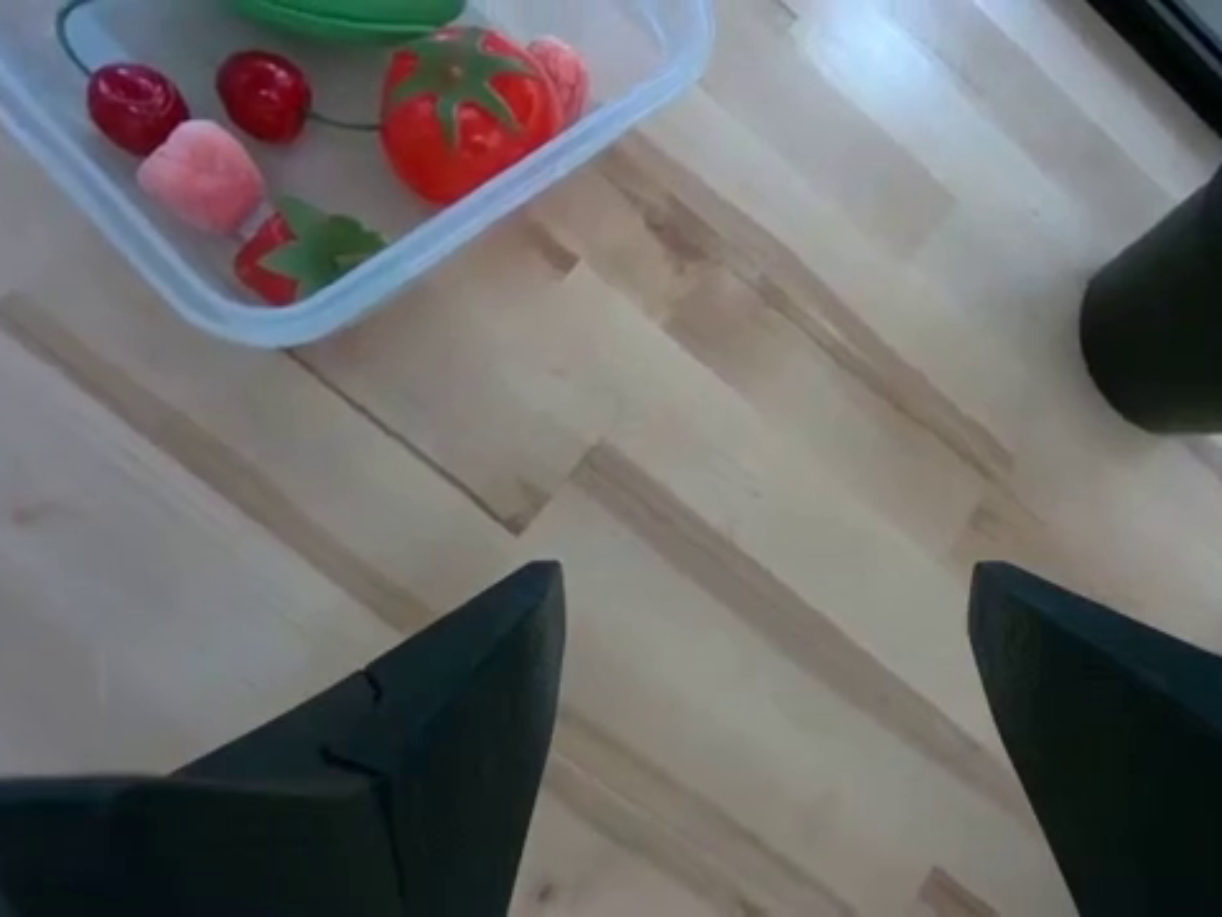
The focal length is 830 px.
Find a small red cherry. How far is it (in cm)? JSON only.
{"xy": [266, 92], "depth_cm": 24.4}
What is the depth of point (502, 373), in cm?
27.2
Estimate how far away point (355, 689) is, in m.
0.070
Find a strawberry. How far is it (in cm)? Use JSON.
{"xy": [311, 243], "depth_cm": 22.7}
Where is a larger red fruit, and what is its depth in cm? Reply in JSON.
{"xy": [469, 98], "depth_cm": 23.3}
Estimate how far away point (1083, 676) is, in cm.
8.1
